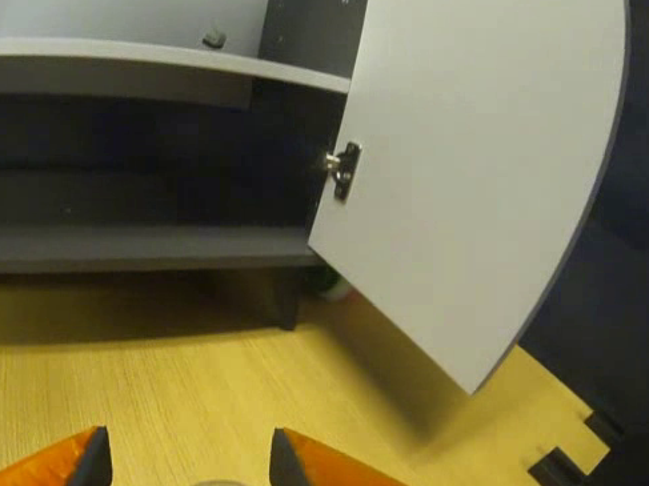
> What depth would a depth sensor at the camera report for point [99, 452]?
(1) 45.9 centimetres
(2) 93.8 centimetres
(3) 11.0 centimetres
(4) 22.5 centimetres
3
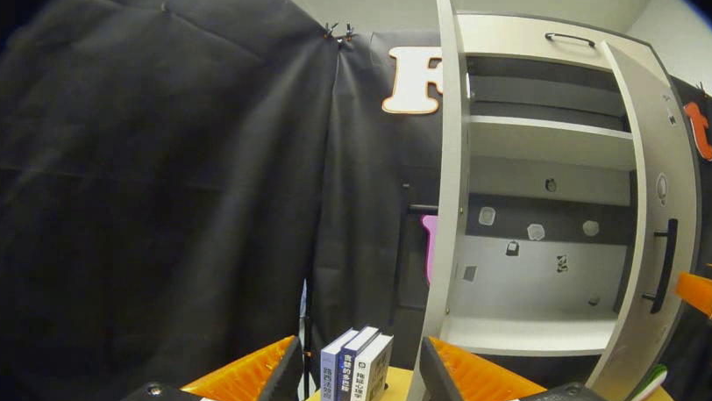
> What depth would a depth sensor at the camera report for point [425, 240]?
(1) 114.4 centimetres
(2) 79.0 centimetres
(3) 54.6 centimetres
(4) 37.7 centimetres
2
